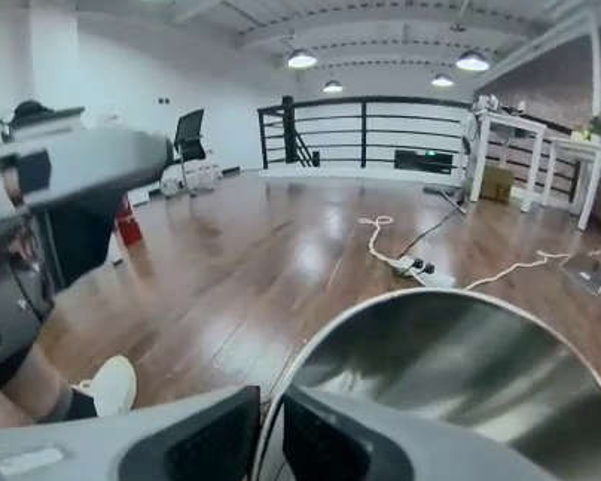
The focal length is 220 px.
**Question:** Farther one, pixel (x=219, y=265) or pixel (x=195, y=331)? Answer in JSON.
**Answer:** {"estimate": "pixel (x=219, y=265)"}

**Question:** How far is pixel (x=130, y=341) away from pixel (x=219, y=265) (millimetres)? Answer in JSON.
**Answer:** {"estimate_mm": 435}

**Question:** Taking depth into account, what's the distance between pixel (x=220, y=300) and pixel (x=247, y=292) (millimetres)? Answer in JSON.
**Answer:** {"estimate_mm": 87}

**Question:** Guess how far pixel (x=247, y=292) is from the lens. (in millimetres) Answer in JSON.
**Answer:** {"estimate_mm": 666}

